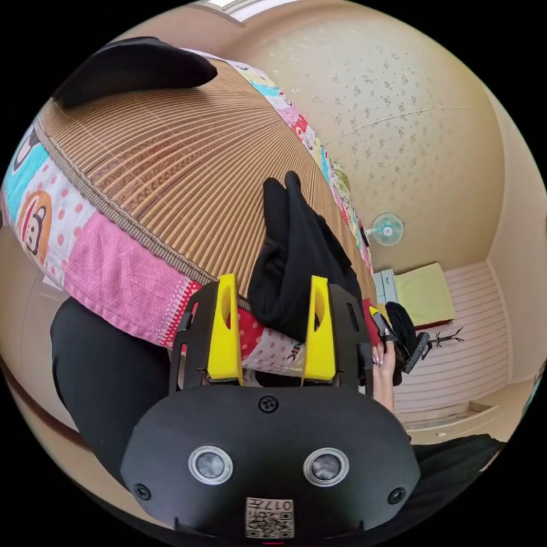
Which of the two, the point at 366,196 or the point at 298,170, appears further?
the point at 366,196

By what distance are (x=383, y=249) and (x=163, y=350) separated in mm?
2522

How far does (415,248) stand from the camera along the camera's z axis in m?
1.802

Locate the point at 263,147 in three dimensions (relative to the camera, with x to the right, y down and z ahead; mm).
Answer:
(-30, -340, 338)

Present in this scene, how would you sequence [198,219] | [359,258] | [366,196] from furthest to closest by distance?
[366,196] > [359,258] > [198,219]

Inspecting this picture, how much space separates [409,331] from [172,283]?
882 mm

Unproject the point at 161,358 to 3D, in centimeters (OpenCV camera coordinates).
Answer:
(-13.2, 9.2, 14.6)

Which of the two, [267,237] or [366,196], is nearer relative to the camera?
[267,237]

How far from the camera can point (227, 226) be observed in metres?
0.205

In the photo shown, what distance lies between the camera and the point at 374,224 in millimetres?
1535

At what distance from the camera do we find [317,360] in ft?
0.220

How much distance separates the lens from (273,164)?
354 mm

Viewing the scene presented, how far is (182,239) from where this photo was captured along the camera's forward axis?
0.495ft

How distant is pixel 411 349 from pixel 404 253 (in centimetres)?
206.3

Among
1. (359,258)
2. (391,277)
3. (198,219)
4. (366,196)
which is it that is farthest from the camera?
(391,277)

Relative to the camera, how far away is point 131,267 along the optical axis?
110 millimetres

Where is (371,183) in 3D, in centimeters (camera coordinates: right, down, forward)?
(100.3, -98.9, 132.3)

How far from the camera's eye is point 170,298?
137 mm

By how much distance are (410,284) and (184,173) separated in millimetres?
2948

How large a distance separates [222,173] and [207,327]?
0.787 feet

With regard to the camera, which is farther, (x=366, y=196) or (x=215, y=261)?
(x=366, y=196)

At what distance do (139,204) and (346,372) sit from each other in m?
0.210

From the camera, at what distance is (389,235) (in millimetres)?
1430
